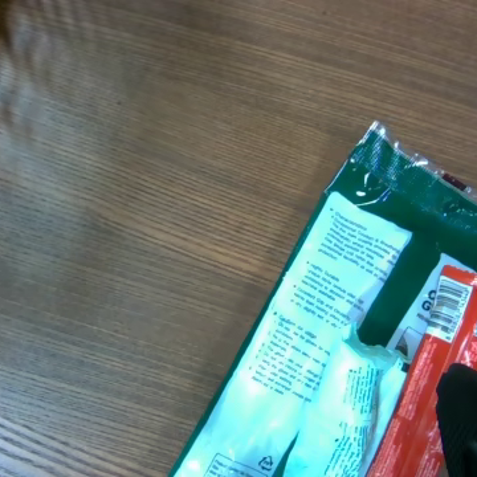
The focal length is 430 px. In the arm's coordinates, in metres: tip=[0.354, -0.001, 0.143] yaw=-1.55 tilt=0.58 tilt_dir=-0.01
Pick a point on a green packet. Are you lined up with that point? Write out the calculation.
Green packet: pixel (403, 223)
Spot straight below the gripper: (209, 332)
Offset right in the picture ≈ 0.110 m
Offset up in the picture ≈ 0.064 m
Picture right, in the arm's axes = (cos(yaw), sin(yaw)) = (cos(-1.55), sin(-1.55)) = (0.021, -1.000)
Picture up, in the arm's axes = (-sin(yaw), cos(yaw)) = (1.000, 0.021)
Move = offset right · picture right + offset up · picture up = 0.110 · (0.021, -1.000) + 0.064 · (1.000, 0.021) = (0.066, -0.109) m
Goal = tip + move = (0.354, -0.001) + (0.066, -0.109) = (0.420, -0.110) m
Distance to move = √(0.066² + (-0.109)²) = 0.127 m
Lined up (within 0.02 m)? 0.127 ≥ 0.02, so no
